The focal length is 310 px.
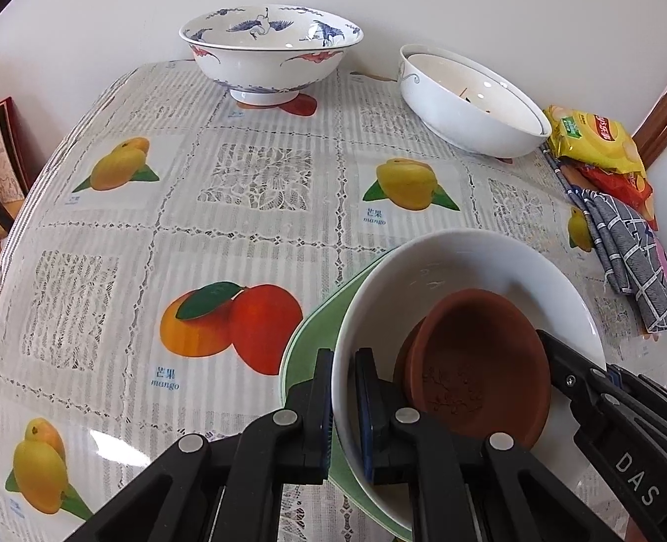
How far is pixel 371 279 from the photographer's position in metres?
0.12

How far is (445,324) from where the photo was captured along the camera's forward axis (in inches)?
4.72

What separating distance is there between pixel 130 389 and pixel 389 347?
0.445ft

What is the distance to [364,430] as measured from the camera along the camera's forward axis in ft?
0.25

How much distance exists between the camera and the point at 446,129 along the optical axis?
25.6cm

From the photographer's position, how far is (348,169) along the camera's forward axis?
0.23 metres

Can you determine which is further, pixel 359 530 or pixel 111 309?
pixel 111 309

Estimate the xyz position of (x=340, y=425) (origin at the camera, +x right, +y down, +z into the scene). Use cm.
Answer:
(0.2, 4.8, 8.7)

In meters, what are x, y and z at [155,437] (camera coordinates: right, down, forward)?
(-0.091, 0.084, 0.120)

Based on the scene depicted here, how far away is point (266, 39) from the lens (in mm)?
277

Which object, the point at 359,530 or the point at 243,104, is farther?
the point at 243,104

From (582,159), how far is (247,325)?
472mm

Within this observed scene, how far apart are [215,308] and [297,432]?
0.11m

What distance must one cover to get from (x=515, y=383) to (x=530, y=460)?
0.07 meters

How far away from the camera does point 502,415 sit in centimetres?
10.6

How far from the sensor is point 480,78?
31.6 cm

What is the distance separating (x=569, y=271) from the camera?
0.774 feet

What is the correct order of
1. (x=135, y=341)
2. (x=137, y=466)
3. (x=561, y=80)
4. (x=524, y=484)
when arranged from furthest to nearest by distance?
(x=561, y=80), (x=135, y=341), (x=137, y=466), (x=524, y=484)

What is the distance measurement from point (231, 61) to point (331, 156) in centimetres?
11.6

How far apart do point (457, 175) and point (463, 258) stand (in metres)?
0.16

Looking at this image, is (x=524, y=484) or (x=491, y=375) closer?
(x=524, y=484)

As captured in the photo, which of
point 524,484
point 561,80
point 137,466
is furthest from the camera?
point 561,80

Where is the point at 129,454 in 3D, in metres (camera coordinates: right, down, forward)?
(-0.107, 0.093, 0.110)
